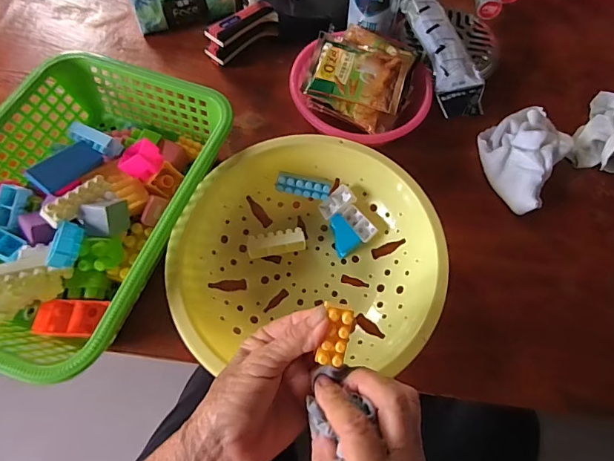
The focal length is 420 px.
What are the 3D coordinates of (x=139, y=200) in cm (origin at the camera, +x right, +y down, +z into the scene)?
(-16.6, -3.3, 43.6)

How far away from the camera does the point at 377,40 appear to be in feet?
1.652

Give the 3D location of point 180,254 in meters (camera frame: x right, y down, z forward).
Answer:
(-0.115, 0.020, 0.401)

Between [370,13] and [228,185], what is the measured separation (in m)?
0.289

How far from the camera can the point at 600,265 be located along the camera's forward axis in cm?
43.0

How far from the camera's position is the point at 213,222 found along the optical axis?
43.7 cm

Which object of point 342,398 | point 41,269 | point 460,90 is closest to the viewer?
point 342,398

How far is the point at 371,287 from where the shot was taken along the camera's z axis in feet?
1.447

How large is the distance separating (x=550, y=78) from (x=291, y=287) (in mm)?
464

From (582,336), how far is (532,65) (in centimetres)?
37.9

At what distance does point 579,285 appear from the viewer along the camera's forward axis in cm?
42.7

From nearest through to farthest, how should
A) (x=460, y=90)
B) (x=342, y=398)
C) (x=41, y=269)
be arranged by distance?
1. (x=342, y=398)
2. (x=41, y=269)
3. (x=460, y=90)

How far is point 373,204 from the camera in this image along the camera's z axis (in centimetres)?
45.8

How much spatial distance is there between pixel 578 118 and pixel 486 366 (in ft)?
1.153

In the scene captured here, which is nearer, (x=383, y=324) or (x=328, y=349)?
(x=328, y=349)

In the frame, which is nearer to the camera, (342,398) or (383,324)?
(342,398)

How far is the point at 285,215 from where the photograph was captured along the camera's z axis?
473mm

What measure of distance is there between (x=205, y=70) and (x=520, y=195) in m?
0.430

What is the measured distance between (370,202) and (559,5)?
0.493 meters

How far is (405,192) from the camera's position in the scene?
0.427 metres

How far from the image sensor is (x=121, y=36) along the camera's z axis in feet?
1.911

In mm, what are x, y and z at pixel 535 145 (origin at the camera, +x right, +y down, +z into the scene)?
(264, -99, 453)
